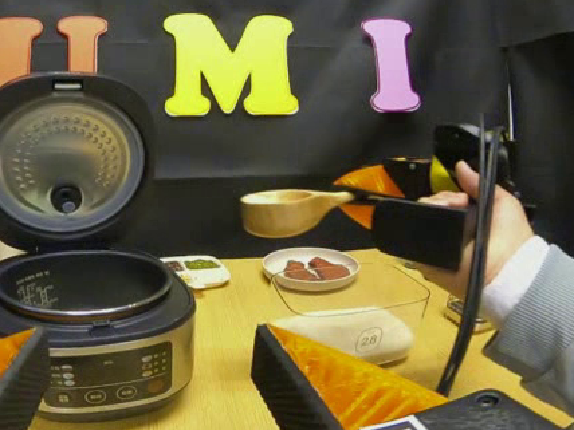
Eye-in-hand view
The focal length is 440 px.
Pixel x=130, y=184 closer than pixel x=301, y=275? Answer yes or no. yes
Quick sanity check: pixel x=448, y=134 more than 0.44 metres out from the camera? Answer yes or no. no
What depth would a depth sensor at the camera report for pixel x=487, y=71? 1.18 metres from the camera.
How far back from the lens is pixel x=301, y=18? Somewhere near 1.04 metres.
